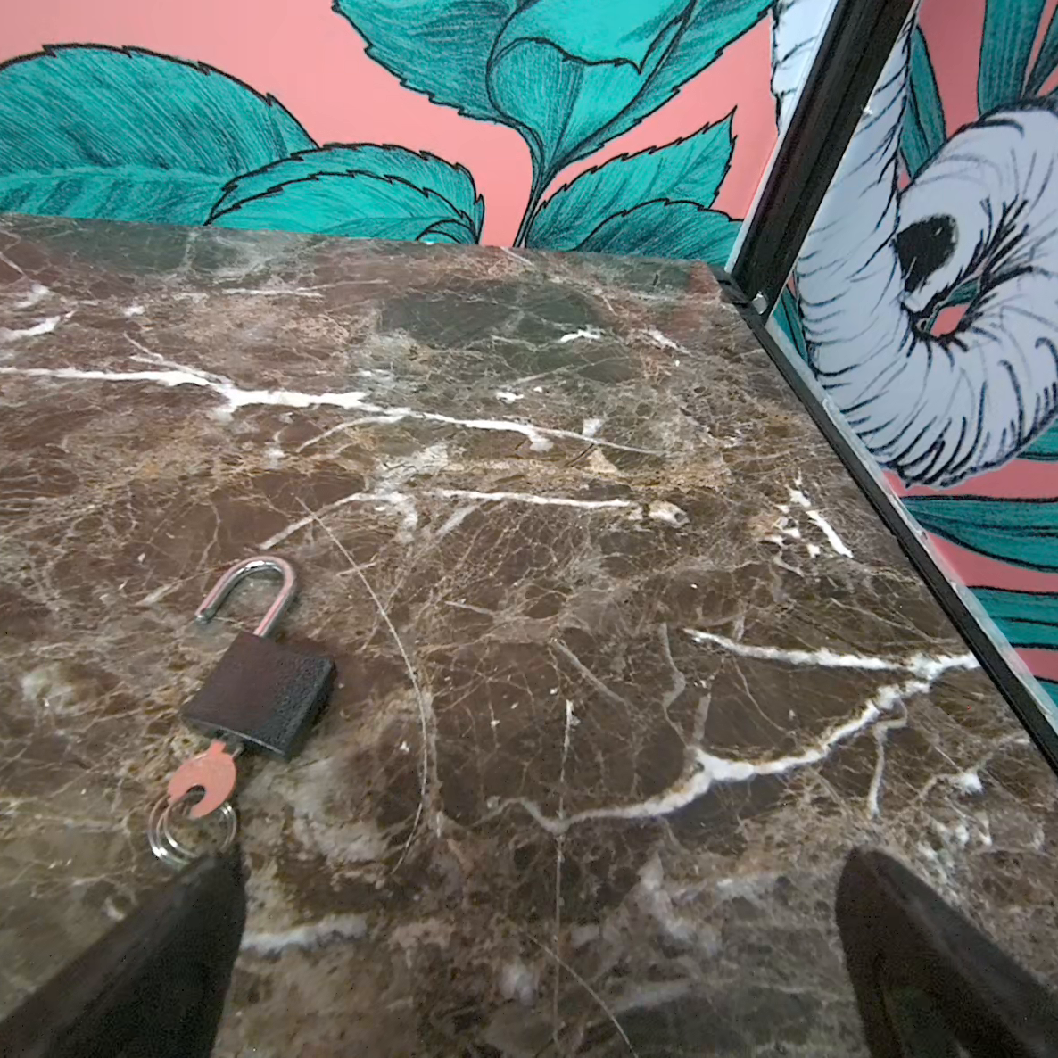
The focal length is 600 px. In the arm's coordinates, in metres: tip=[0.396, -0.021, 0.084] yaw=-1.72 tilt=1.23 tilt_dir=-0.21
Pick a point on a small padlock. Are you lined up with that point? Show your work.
Small padlock: at (261, 698)
Going straight down, the gripper lands at: (488, 980)
Gap right in the picture ≈ -0.067 m
Gap up in the picture ≈ 0.059 m
Picture right, in the arm's axes = (cos(yaw), sin(yaw)) = (cos(-1.72), sin(-1.72)) = (-0.149, -0.989)
Picture up, in the arm's axes = (-sin(yaw), cos(yaw)) = (0.989, -0.149)
Move = gap right × picture right + gap up × picture up = -0.067 × (-0.149, -0.989) + 0.059 × (0.989, -0.149) = (0.068, 0.057) m
New position = tip + move = (0.396, -0.021) + (0.068, 0.057) = (0.464, 0.036) m
Distance to move = √(0.068² + 0.057²) = 0.089 m
Lined up (within 0.02 m)? 0.089 ≥ 0.02, so no
